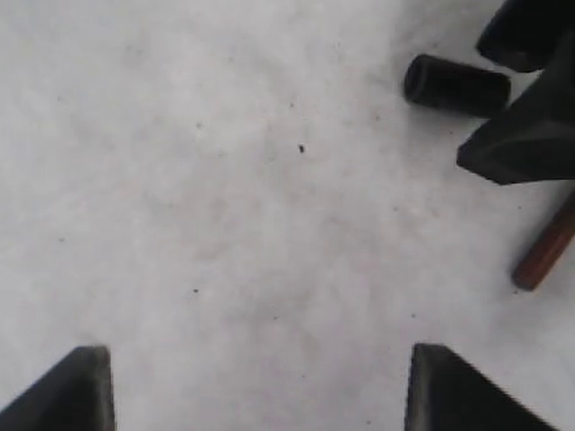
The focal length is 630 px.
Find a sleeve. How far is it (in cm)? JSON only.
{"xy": [455, 84], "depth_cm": 21.9}
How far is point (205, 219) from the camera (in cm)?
20.8
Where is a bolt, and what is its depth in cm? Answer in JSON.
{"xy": [560, 236], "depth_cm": 22.5}
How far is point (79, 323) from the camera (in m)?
0.197
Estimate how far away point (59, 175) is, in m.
0.201
